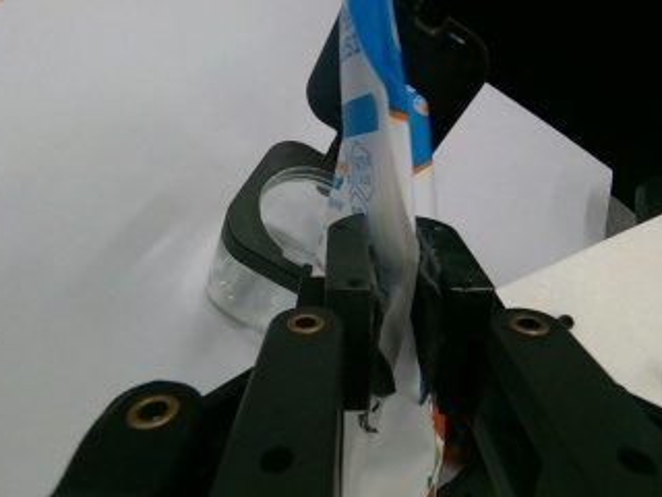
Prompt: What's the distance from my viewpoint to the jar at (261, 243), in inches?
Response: About 7.8 inches

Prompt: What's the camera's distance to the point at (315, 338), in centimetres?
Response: About 7.0 centimetres

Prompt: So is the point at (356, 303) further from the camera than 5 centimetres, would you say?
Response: Yes

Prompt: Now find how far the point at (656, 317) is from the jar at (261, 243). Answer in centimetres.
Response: About 14.5 centimetres

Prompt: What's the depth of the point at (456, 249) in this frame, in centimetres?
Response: About 9.2 centimetres

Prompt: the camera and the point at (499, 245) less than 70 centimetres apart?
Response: Yes

